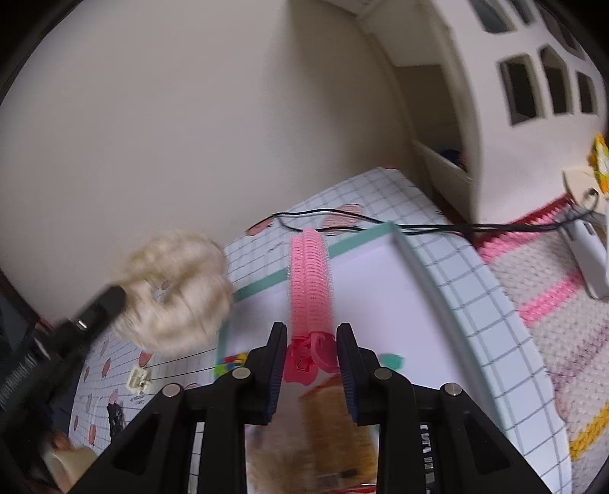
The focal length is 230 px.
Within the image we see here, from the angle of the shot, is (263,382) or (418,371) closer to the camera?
(263,382)

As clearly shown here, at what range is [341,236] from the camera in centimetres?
31.6

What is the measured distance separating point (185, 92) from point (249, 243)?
335 millimetres

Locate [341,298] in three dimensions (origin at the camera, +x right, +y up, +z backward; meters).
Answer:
(0.034, -0.032, -0.244)

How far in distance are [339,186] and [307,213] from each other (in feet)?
0.269

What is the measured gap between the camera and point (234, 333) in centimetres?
28.2

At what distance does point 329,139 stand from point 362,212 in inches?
7.34

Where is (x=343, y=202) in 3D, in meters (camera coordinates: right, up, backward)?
(0.057, 0.106, -0.367)

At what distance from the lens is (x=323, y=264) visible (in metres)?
0.161

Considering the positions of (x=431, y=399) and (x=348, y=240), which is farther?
(x=348, y=240)

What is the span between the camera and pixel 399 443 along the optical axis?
46 mm

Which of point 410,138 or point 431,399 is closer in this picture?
point 431,399

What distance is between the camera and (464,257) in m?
0.202

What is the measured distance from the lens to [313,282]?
14.8cm

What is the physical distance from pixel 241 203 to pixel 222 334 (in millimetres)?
305

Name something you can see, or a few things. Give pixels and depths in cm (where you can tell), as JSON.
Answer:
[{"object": "black cable", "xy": [346, 228]}, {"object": "coloured toy", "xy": [228, 361], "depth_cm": 21.1}, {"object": "snack packet", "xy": [335, 426], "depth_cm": 13.6}, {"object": "white tray", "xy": [381, 289], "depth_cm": 22.7}, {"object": "pink hair roller", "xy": [310, 281], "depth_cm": 14.9}]

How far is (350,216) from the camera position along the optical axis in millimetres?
333

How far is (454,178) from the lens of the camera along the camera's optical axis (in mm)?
293
